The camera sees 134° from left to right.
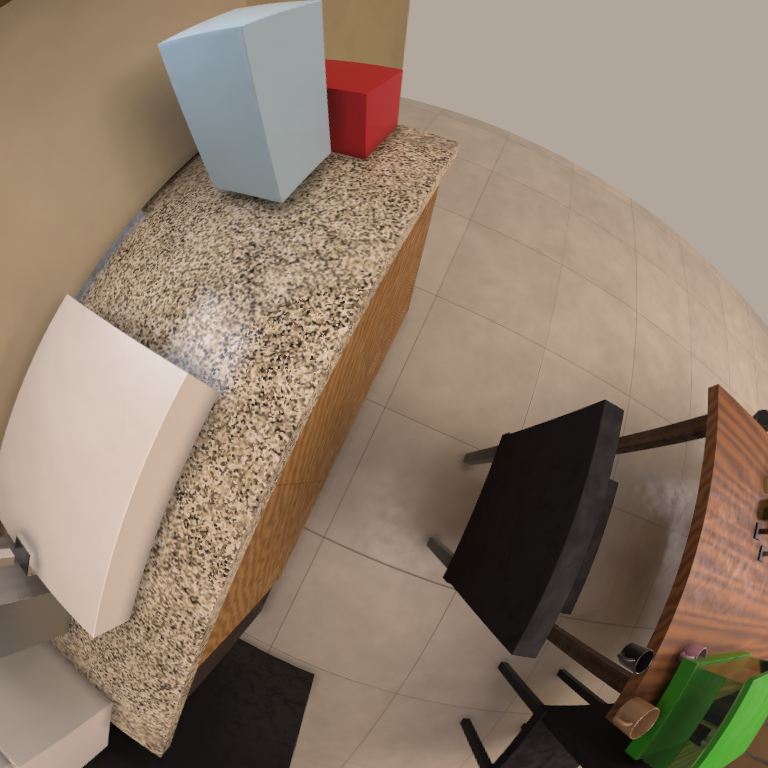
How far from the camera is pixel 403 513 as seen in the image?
1.259 metres

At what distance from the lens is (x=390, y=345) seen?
1353 mm

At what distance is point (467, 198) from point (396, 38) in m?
1.296

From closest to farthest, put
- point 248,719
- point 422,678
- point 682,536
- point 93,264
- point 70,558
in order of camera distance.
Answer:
point 70,558, point 93,264, point 248,719, point 422,678, point 682,536

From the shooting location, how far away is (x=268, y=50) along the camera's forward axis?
25.5cm

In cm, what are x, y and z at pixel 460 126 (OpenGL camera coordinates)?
(61.1, 205.5, -201.9)

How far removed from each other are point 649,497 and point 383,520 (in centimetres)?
144.7

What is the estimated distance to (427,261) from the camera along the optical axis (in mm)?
1592

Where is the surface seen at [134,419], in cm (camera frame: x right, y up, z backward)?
(-31.6, -4.5, -33.3)

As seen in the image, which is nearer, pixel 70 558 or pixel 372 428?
pixel 70 558

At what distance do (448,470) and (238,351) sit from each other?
1.060 meters

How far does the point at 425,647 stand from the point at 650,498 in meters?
1.387

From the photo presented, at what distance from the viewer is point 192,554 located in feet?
1.249

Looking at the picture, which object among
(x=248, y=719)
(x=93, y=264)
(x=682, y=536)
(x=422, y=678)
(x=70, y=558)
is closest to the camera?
(x=70, y=558)

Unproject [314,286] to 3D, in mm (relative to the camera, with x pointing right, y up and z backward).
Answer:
(-111, 156, -505)

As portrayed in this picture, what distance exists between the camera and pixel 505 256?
163.8 centimetres

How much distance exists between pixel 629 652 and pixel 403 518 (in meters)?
0.966

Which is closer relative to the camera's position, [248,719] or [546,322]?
[248,719]

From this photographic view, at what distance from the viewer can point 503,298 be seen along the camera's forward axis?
5.114 feet

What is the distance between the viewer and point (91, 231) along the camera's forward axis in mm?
439

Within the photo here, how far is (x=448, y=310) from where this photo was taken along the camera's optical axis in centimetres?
151.9

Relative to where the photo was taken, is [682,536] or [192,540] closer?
[192,540]

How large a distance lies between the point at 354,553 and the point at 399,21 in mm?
3024
